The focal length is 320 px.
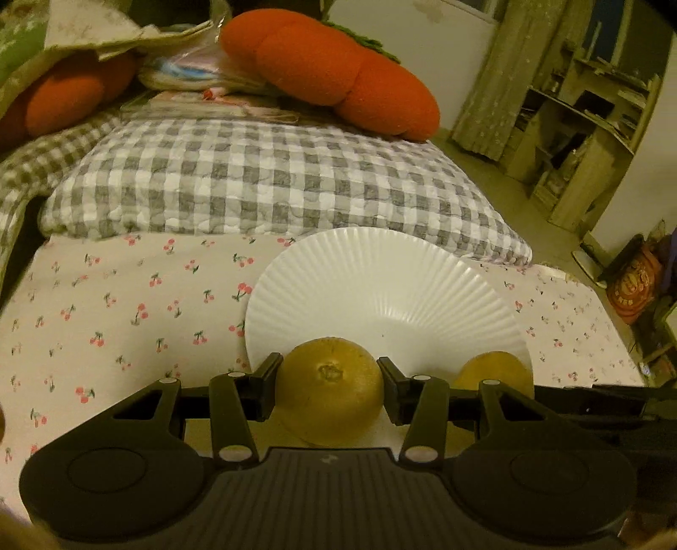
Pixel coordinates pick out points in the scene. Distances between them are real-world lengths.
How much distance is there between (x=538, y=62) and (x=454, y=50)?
0.604m

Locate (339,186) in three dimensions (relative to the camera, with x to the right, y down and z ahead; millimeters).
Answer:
(10, -102, 299)

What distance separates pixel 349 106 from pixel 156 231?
0.264m

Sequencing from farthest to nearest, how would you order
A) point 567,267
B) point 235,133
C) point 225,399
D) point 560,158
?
point 560,158 > point 567,267 > point 235,133 > point 225,399

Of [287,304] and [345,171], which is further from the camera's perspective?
[345,171]

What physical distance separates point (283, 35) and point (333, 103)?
11.1cm

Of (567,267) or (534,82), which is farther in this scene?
(534,82)

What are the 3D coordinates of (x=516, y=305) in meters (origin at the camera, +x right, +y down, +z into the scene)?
(0.219, 0.018, 0.322)

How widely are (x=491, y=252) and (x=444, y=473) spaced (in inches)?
14.37

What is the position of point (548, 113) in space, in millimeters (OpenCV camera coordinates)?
(1494, -1202, 1503)

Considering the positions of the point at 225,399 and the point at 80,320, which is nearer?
the point at 225,399

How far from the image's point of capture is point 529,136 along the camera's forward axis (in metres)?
1.645

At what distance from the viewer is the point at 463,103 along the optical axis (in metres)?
1.838

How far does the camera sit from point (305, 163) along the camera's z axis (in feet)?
0.973

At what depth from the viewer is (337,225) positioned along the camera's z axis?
30.5cm

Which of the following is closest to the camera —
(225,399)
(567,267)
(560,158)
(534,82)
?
(225,399)

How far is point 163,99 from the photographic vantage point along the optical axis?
1.079 feet

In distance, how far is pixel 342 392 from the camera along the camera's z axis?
120 mm

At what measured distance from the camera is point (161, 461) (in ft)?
0.171

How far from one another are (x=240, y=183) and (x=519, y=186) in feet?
7.072

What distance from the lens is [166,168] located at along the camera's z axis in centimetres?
25.1

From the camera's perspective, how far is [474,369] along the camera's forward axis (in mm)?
160

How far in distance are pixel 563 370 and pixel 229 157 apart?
0.413 m
